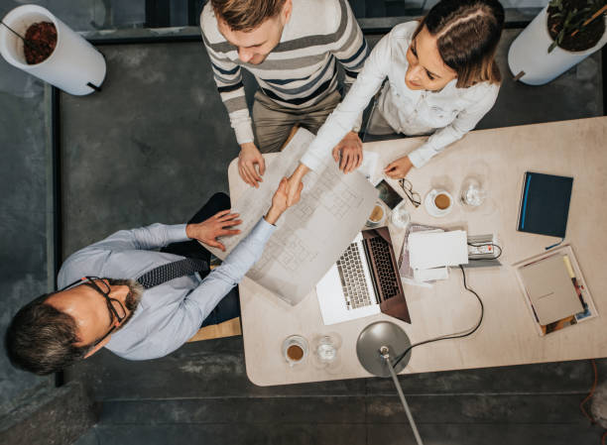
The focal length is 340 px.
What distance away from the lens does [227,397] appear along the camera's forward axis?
84.0 inches

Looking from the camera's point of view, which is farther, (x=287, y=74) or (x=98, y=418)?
(x=98, y=418)

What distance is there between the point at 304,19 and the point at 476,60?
57cm

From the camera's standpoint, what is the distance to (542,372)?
204 centimetres

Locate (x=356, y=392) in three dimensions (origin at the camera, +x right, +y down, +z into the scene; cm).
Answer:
(32, 103, 208)

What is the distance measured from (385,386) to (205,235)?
4.77ft

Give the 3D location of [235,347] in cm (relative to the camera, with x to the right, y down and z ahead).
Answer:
(-43, 79, 217)

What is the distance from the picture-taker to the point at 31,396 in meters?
2.00

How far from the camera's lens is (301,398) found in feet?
6.90

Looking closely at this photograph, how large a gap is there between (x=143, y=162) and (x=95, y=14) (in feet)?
3.62

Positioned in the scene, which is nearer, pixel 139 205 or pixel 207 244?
pixel 207 244

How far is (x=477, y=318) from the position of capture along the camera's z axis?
4.46 ft

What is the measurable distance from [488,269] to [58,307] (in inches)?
59.8

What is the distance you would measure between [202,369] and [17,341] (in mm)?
1281

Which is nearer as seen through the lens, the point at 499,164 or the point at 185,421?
the point at 499,164

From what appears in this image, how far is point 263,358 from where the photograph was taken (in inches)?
54.0

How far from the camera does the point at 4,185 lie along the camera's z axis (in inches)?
85.8

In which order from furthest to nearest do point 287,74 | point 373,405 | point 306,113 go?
1. point 373,405
2. point 306,113
3. point 287,74

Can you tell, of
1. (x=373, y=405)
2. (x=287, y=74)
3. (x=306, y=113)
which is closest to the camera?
(x=287, y=74)

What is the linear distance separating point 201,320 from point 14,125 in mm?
1993

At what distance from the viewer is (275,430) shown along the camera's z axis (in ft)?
6.88

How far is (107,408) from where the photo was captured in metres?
2.14

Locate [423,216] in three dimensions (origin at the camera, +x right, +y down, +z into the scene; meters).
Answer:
(0.49, -0.02, 1.40)
